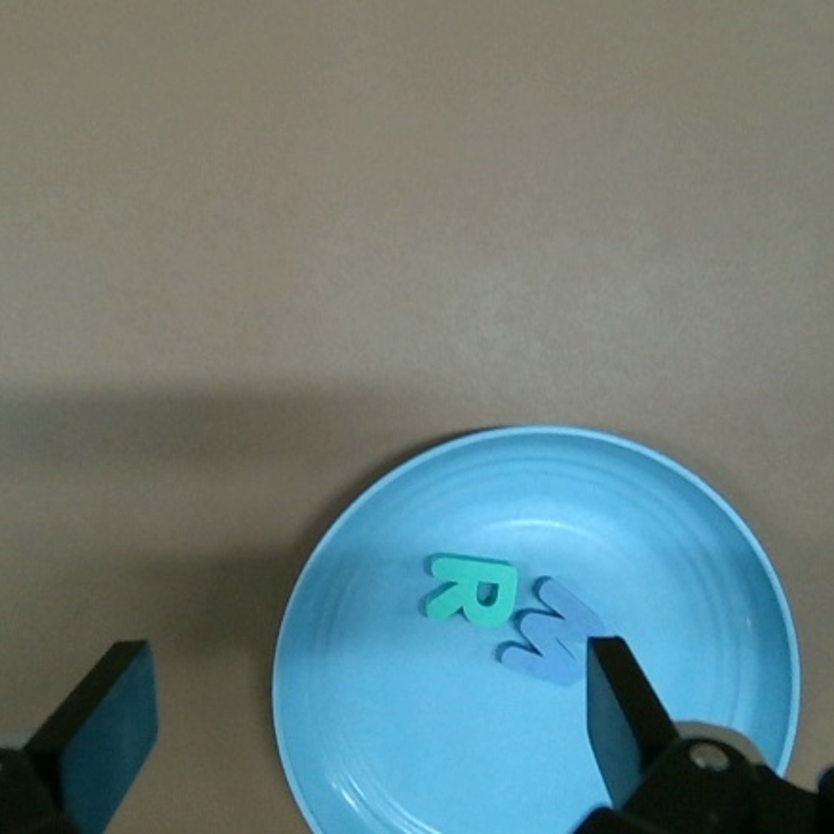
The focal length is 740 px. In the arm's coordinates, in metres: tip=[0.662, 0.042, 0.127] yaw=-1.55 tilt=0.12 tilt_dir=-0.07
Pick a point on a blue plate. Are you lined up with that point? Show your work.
Blue plate: pixel (379, 758)
Going straight down, the gripper lands at: (386, 536)
Gap right in the image ≈ -0.005 m
Gap up in the image ≈ -0.090 m
Image right, in the arm's axes = (cos(yaw), sin(yaw)) = (cos(-1.55), sin(-1.55)) = (0.021, -1.000)
Image up, in the arm's axes = (-sin(yaw), cos(yaw)) = (1.000, 0.021)
Move = gap right × image right + gap up × image up = -0.005 × (0.021, -1.000) + (-0.090) × (1.000, 0.021) = (-0.090, 0.003) m
New position = tip + move = (0.662, 0.042) + (-0.090, 0.003) = (0.572, 0.045) m
Distance to move = √((-0.090)² + 0.003²) = 0.090 m
Lined up (within 0.02 m)? 0.090 ≥ 0.02, so no
